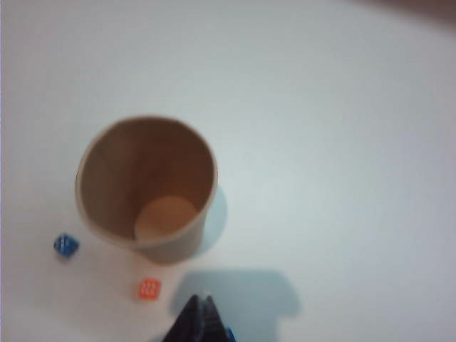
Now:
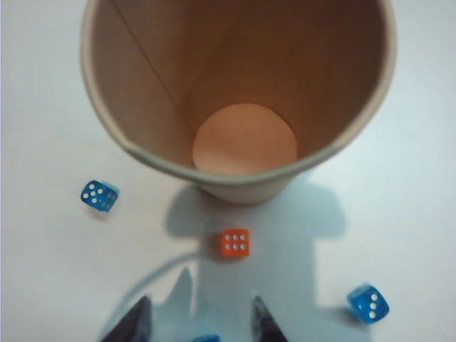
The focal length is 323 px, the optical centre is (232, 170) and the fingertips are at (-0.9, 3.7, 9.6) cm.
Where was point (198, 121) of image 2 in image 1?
[140, 207]
